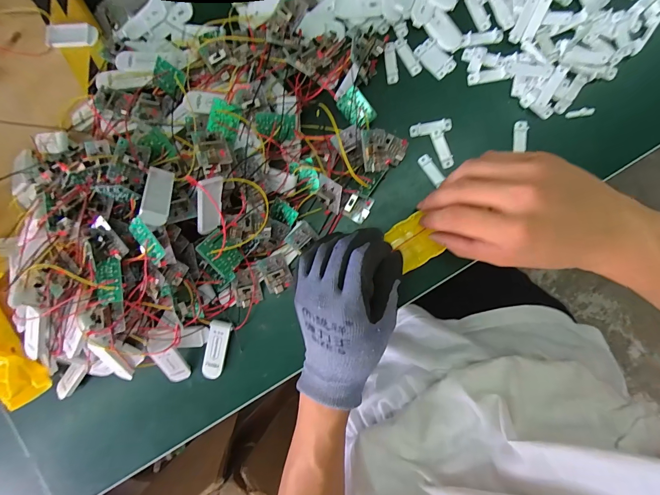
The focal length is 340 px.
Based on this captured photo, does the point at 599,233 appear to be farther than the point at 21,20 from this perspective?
No

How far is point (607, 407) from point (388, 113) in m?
0.35

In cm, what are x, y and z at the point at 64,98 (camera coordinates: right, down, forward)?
(-27.3, -15.3, 34.5)

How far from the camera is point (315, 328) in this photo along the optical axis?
272mm

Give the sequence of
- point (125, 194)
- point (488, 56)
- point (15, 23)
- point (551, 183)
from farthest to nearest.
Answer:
1. point (15, 23)
2. point (488, 56)
3. point (125, 194)
4. point (551, 183)

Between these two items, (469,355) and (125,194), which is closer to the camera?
(125,194)

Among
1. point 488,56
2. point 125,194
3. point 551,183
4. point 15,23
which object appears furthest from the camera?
point 15,23

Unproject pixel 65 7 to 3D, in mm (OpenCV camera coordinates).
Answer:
(-264, -240, 335)

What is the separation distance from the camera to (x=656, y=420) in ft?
1.02

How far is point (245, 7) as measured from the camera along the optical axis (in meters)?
0.32

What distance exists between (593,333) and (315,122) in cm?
41.4

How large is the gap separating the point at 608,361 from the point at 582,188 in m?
0.27

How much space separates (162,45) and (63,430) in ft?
1.40

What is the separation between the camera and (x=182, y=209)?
0.932ft

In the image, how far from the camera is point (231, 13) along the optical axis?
324mm

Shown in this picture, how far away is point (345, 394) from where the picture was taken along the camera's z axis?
0.937 ft

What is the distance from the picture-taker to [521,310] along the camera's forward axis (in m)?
0.41

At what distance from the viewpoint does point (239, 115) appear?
293 mm

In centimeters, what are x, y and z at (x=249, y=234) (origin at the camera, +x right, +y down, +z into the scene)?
(-7.2, -1.2, 30.0)

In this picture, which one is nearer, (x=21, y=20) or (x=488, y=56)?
(x=488, y=56)

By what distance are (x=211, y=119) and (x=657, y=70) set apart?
1.639 ft

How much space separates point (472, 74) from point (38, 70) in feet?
1.42

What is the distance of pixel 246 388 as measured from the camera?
1.123 ft
